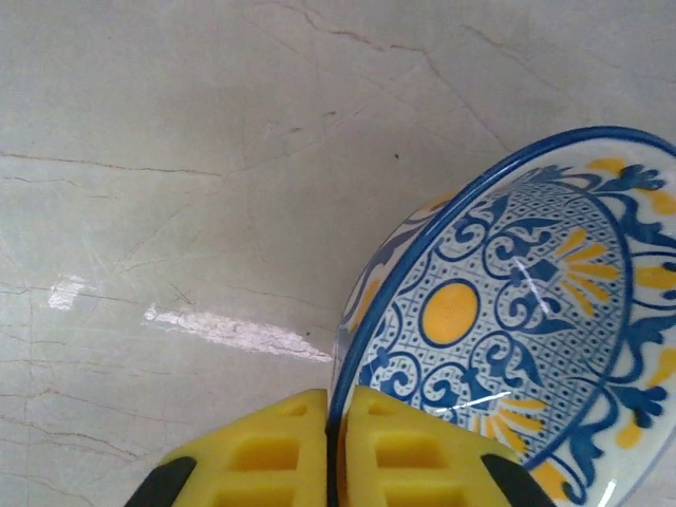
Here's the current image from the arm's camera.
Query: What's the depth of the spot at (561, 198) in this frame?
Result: about 0.126 m
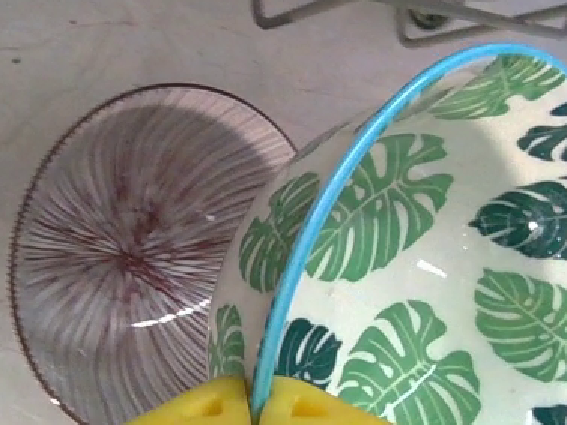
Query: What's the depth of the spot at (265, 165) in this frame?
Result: about 0.213 m
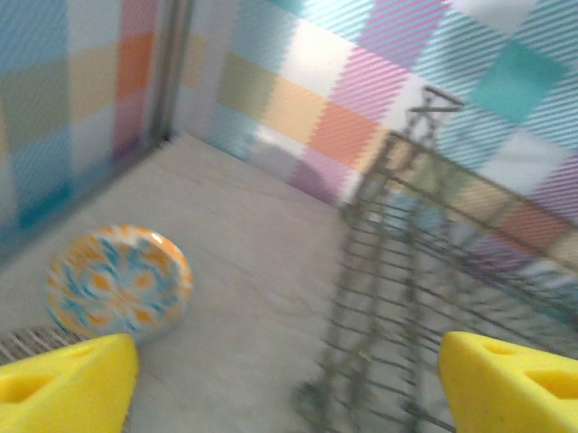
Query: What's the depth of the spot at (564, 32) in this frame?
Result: about 0.428 m
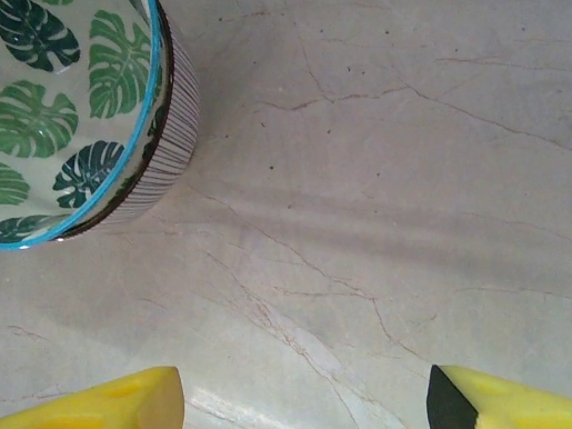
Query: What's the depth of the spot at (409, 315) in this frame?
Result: about 0.163 m
